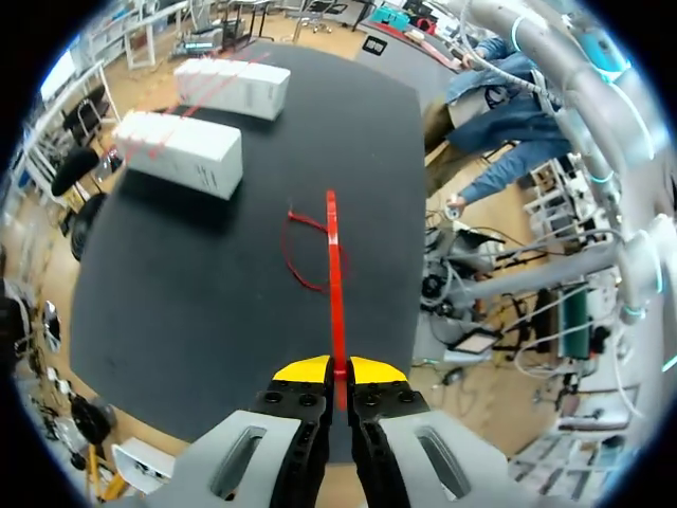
quick check: point 370,202 or point 315,328 closer to cam? -> point 315,328
quick check: point 376,305 or point 288,322 closer to cam? -> point 288,322
quick check: point 180,413 or point 254,147 closer to cam? -> point 180,413
